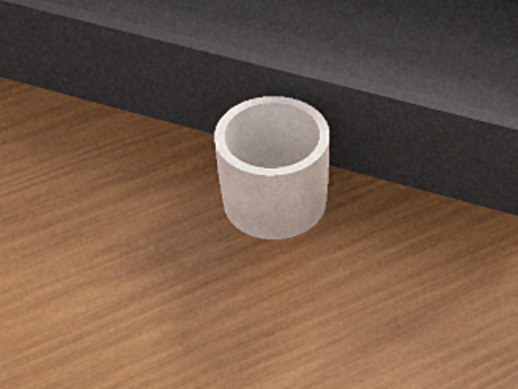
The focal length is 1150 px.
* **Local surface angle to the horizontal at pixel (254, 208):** 88 deg
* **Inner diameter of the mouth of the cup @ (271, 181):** 0.043 m
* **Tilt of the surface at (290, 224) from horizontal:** 87 deg
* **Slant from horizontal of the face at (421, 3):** 0 deg
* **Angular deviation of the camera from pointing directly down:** 44 deg
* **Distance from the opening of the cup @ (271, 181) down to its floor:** 0.040 m
